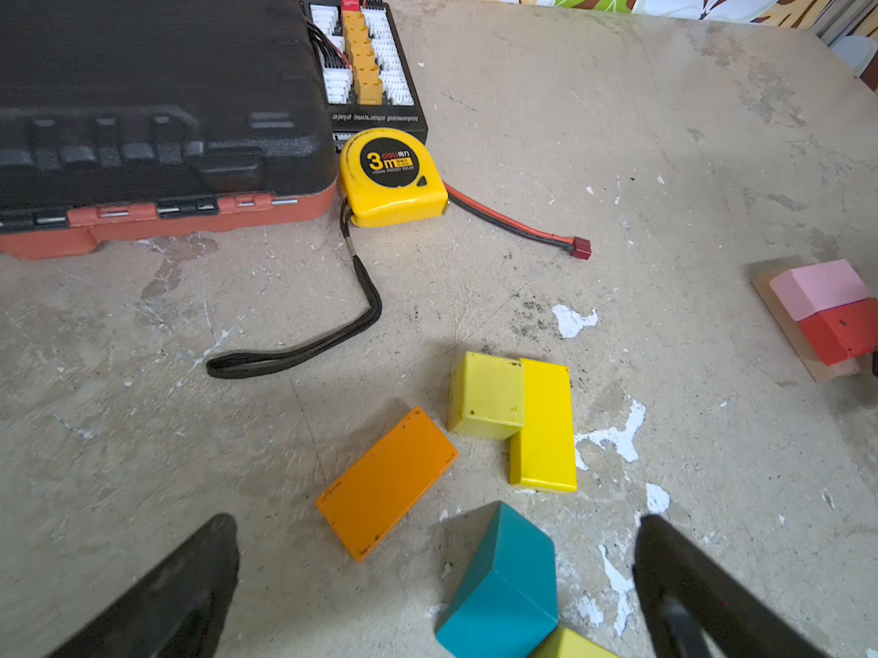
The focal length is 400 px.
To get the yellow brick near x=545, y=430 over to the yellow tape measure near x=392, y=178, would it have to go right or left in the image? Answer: left
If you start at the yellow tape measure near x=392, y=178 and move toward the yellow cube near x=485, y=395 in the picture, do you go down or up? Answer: down
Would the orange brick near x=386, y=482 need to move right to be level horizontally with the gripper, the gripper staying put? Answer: yes
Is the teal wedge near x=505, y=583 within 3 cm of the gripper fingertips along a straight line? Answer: no
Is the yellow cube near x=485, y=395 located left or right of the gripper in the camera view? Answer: right
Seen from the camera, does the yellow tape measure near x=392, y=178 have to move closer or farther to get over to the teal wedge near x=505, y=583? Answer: closer
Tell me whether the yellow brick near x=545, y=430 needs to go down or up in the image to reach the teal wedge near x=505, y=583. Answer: down
